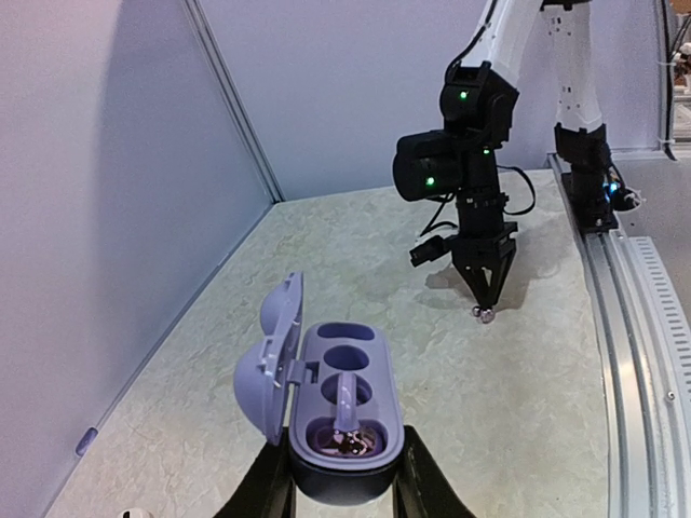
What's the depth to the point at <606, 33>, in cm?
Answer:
51.7 centimeters
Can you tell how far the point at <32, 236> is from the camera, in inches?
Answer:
17.5 inches
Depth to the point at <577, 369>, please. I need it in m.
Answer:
0.334 meters
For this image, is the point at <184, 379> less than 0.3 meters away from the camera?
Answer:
No
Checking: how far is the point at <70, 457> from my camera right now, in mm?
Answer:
446 millimeters
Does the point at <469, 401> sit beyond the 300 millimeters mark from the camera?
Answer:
Yes
